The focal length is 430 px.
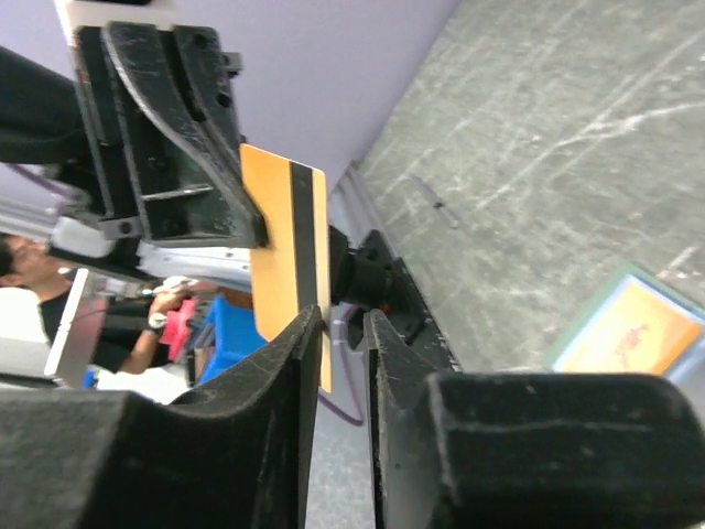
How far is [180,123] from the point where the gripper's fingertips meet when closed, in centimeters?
10.9

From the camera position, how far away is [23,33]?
55.6 cm

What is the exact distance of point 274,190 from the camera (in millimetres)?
151

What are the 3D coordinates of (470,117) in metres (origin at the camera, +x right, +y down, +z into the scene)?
(0.137, -0.179, 0.536)

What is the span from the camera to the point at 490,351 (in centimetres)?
41.0

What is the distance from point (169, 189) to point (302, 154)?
22.54 inches

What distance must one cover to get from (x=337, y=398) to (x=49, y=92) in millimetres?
489

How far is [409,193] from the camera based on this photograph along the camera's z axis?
1.982ft

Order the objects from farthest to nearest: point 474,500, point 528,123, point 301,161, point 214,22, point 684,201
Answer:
point 301,161 > point 214,22 > point 528,123 > point 684,201 > point 474,500

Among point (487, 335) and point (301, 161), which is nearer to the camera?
point (487, 335)

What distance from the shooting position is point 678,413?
32mm

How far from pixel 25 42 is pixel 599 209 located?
2.339 ft

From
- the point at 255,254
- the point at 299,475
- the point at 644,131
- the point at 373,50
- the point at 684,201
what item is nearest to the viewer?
the point at 299,475

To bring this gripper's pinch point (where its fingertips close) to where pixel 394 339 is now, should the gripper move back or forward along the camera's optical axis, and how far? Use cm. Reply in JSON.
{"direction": "back", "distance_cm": 4.2}

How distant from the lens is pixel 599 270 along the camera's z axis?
0.341 metres

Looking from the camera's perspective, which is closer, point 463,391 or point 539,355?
point 463,391

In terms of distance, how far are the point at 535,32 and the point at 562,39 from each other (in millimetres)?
47

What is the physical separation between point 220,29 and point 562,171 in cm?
49.9

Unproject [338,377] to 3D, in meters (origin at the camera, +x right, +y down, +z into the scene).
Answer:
(-0.031, 0.164, 0.613)

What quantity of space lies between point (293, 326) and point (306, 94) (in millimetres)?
636

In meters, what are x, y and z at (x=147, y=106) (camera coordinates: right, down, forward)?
(-0.090, -0.065, 0.181)

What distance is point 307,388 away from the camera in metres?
0.123

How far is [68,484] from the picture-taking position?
30 mm

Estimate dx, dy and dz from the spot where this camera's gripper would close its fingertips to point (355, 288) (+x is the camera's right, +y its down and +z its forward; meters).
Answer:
(-0.004, 0.016, 0.383)

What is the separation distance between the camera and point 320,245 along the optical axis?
13.9 centimetres

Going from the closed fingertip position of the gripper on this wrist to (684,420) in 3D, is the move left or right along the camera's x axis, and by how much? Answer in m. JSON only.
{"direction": "right", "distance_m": 0.027}

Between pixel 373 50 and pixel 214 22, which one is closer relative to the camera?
pixel 214 22
